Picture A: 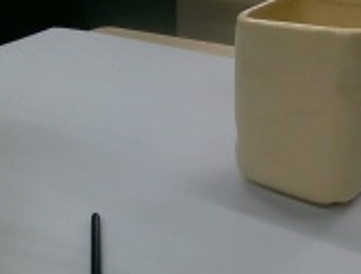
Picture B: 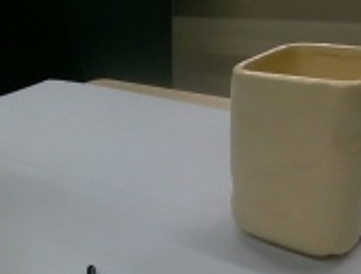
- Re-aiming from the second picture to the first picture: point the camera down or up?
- down
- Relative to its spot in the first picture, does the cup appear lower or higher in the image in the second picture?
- lower
